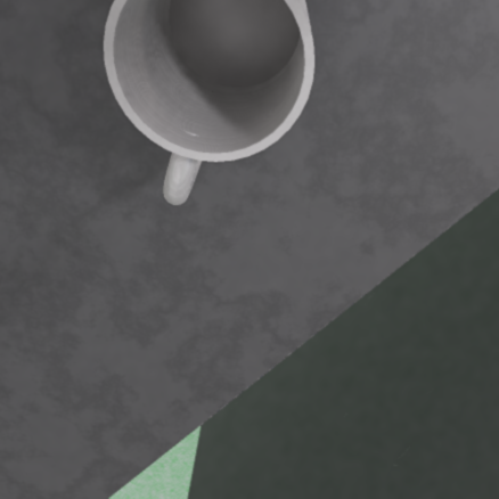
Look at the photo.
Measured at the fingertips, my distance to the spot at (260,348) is 0.288 meters.
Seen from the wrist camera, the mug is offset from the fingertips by 0.037 meters left.
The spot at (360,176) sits 0.235 meters from the gripper's fingertips.
